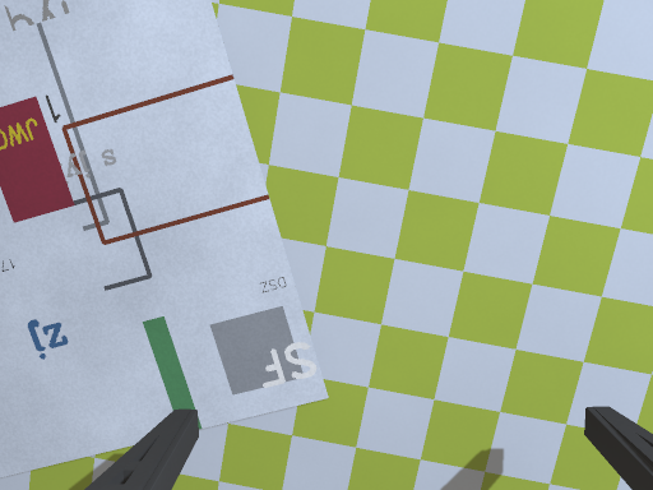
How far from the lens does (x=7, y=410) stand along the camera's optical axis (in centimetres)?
15.6

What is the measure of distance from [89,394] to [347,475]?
3.00 inches

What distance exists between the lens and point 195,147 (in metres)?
0.141

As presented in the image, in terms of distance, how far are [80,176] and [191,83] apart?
3.8 cm

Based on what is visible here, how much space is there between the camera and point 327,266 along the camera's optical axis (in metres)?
0.145

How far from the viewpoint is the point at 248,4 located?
0.441 feet

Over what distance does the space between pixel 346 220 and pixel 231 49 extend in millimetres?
52

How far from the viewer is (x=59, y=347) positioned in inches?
5.98

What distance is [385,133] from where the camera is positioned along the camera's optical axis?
138mm

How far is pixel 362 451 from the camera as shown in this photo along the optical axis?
6.04 inches

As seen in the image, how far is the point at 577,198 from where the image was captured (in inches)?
5.46

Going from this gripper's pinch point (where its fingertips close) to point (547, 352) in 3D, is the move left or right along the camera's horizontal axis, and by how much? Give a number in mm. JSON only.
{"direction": "right", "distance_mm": 44}

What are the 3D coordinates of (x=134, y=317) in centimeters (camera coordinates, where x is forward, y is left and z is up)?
(14.9, 5.2, -2.0)

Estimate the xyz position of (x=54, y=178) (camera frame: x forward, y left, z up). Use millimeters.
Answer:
(144, 72, 18)

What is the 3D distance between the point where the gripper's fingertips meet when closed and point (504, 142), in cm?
7.5

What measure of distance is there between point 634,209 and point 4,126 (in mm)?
163

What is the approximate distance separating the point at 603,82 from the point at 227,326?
0.114m

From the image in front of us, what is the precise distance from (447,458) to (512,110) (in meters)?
0.095

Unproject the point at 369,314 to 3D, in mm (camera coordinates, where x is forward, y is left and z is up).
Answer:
(147, -11, -19)

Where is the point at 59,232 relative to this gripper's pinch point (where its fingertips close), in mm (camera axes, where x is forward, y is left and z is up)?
(14, 87, 46)

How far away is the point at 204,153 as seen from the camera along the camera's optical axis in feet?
0.462
